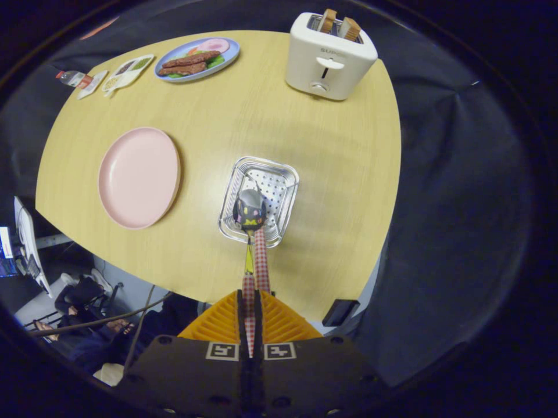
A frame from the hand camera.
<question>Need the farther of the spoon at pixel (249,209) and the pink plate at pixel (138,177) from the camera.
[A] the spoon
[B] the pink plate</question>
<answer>B</answer>
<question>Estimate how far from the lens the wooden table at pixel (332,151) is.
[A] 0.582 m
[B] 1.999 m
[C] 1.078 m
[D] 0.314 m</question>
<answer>D</answer>
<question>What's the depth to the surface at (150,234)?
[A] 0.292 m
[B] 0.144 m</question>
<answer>A</answer>
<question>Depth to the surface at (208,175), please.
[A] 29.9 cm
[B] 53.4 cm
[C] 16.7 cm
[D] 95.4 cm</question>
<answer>A</answer>
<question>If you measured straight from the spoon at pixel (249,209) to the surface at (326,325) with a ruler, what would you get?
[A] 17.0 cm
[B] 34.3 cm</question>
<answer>B</answer>
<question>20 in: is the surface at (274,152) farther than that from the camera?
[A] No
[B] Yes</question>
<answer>A</answer>
